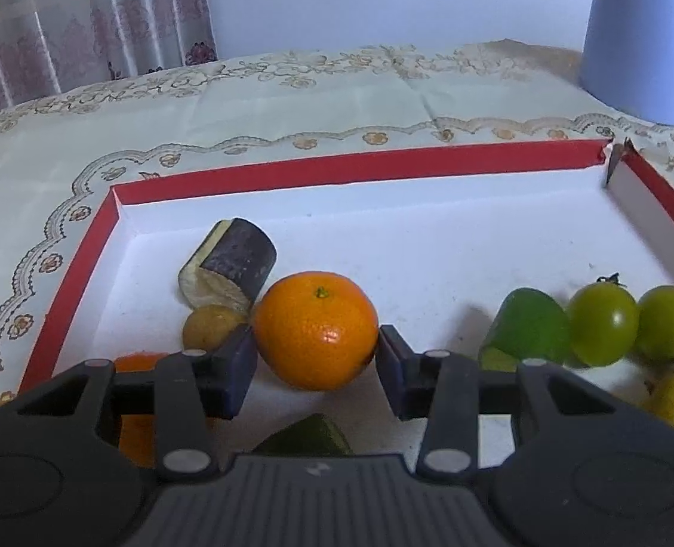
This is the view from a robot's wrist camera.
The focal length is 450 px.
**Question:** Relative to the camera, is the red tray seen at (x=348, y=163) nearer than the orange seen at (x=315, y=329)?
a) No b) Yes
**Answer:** a)

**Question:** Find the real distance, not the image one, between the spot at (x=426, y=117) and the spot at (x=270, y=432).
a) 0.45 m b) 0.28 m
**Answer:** b)

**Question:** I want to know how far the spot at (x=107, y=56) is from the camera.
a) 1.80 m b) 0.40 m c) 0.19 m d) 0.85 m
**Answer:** d)

